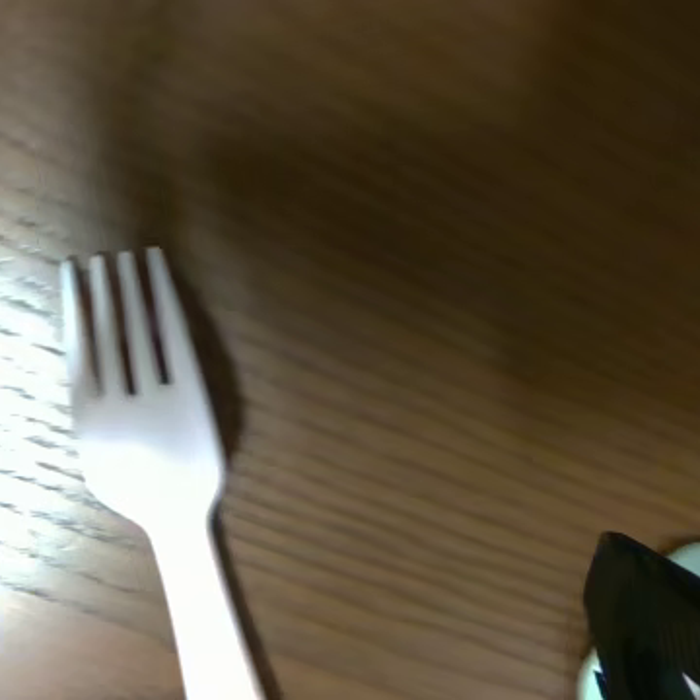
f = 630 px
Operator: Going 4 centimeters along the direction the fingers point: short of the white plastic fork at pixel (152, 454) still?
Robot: no
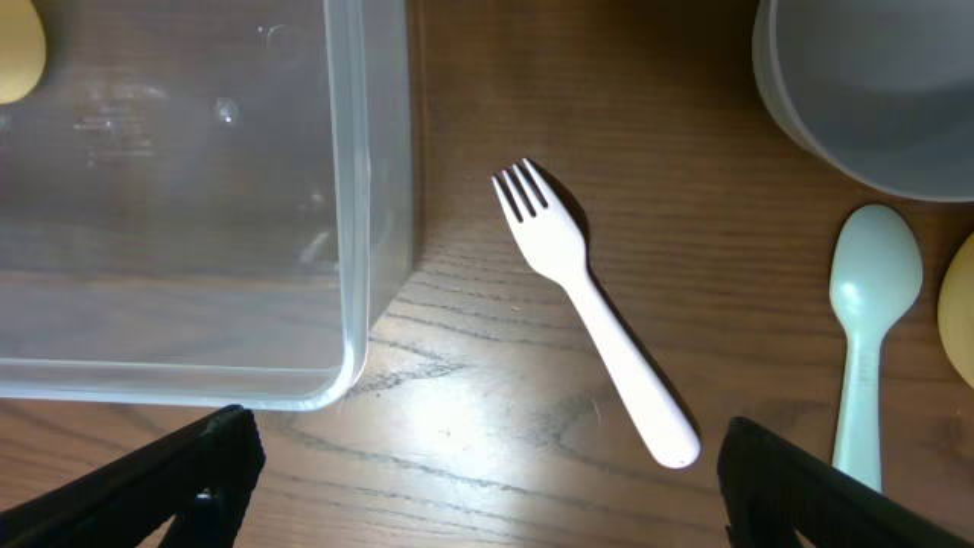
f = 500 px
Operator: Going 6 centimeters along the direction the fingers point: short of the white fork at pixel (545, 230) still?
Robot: yes
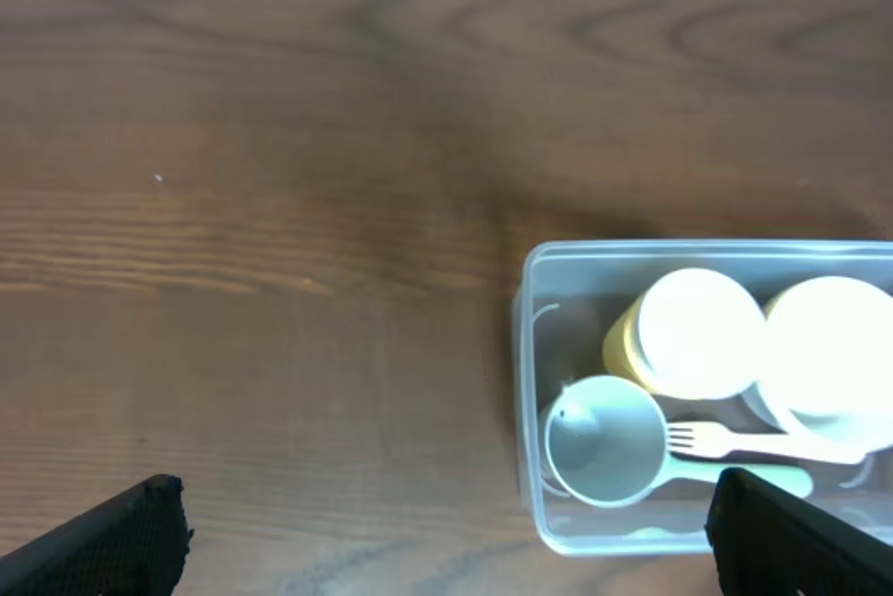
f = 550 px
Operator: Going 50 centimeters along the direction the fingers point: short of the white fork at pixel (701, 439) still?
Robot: no
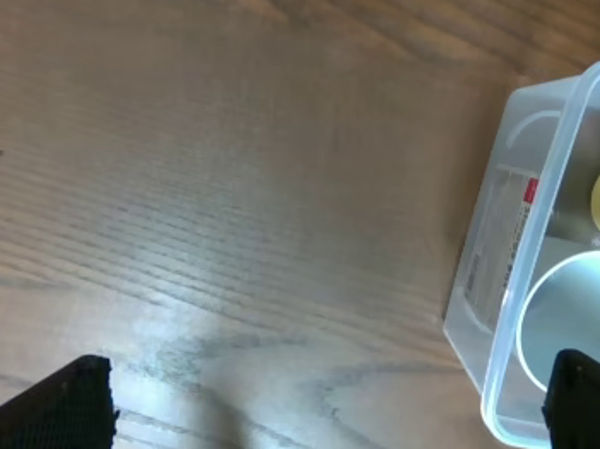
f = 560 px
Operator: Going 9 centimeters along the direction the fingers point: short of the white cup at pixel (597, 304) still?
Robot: yes
